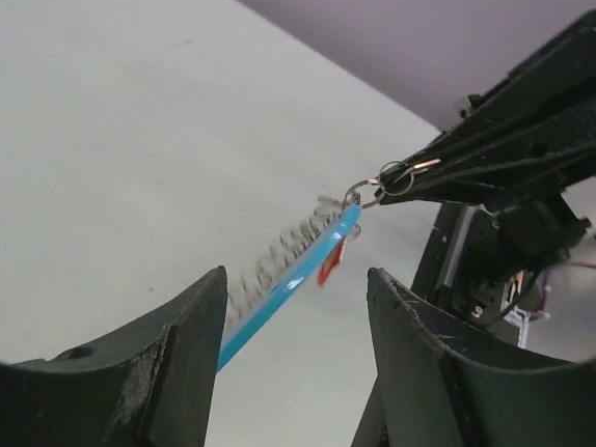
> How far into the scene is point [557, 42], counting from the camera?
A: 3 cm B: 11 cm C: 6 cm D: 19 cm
D
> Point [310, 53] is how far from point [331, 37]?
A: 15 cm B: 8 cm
B
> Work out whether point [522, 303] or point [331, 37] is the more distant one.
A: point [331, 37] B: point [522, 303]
A
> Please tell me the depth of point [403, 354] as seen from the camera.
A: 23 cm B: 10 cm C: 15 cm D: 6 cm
B
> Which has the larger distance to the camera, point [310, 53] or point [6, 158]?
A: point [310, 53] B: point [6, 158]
A
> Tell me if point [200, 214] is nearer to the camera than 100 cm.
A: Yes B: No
A
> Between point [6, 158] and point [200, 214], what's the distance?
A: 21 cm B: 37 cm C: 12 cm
A
